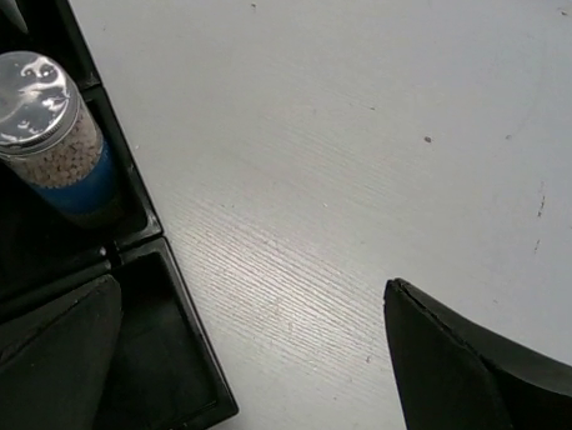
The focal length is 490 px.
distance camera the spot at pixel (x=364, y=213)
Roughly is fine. I'd say 41 centimetres.
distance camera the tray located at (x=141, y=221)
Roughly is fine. I'd say 31 centimetres.
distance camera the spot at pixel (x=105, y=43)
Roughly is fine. I'd say 45 centimetres.
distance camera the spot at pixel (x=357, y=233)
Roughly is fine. I'd say 40 centimetres.
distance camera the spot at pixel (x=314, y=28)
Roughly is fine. I'd say 47 centimetres.
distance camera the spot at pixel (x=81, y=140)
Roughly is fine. I'd say 28 centimetres.
